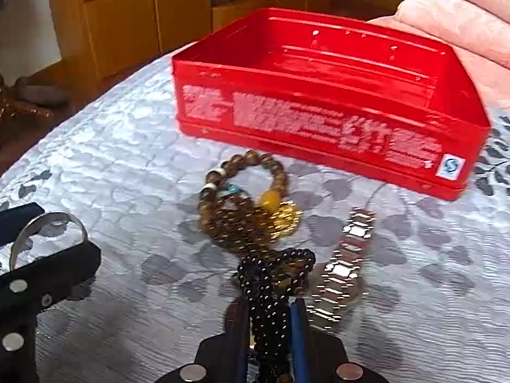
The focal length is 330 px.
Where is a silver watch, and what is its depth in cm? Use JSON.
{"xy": [339, 283], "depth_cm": 16.6}
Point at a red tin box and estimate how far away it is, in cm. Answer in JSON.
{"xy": [369, 100], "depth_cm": 19.6}
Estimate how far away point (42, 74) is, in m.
1.370
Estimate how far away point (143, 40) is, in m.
1.380
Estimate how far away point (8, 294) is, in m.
0.085
